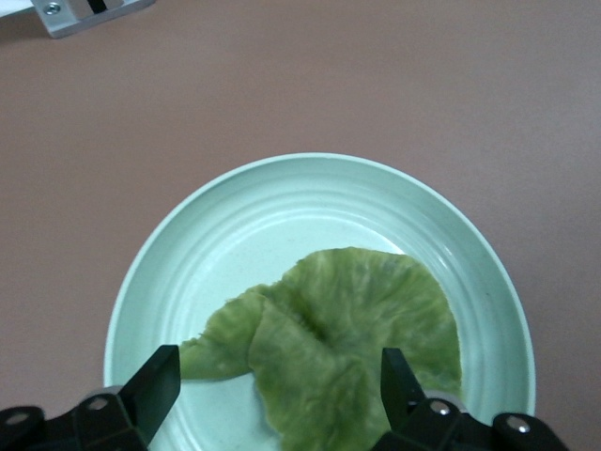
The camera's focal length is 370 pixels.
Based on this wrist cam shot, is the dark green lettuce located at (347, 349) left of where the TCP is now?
no
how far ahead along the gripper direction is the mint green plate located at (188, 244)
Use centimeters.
3.1 centimeters
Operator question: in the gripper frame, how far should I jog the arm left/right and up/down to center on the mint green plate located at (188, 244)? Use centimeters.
left by 5.0 centimeters / up by 5.2 centimeters
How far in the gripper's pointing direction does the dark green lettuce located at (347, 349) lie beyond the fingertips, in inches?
0.5 inches
